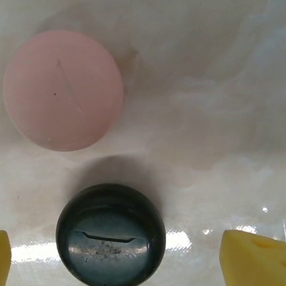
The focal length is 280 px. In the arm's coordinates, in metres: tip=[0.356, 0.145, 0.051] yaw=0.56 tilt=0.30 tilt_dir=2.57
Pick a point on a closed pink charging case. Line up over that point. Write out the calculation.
Closed pink charging case: at (63, 90)
Where the gripper would land: (123, 211)
Error right in the picture ≈ -0.023 m
Error up in the picture ≈ 0.050 m
Picture right, in the arm's axes = (cos(yaw), sin(yaw)) = (cos(0.56), sin(0.56)) = (0.847, 0.531)
Picture up, in the arm's axes = (-sin(yaw), cos(yaw)) = (-0.531, 0.847)
Move = error right · picture right + error up · picture up = -0.023 · (0.847, 0.531) + 0.050 · (-0.531, 0.847) = (-0.046, 0.030) m
Goal = tip + move = (0.356, 0.145) + (-0.046, 0.030) = (0.310, 0.175) m
Length of the move = √((-0.046)² + 0.030²) = 0.055 m
Lined up to begin with (within 0.02 m)? 0.055 ≥ 0.02, so no
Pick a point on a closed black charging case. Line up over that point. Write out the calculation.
Closed black charging case: at (111, 236)
Where the gripper would land: (123, 211)
Error right in the picture ≈ -0.005 m
Error up in the picture ≈ -0.011 m
Picture right, in the arm's axes = (cos(yaw), sin(yaw)) = (cos(0.56), sin(0.56)) = (0.847, 0.531)
Picture up, in the arm's axes = (-sin(yaw), cos(yaw)) = (-0.531, 0.847)
Move = error right · picture right + error up · picture up = -0.005 · (0.847, 0.531) + (-0.011) · (-0.531, 0.847) = (0.002, -0.012) m
Goal = tip + move = (0.356, 0.145) + (0.002, -0.012) = (0.358, 0.133) m
Length of the move = √(0.002² + (-0.012)²) = 0.012 m
Lined up to begin with (within 0.02 m)? 0.012 < 0.02, so yes
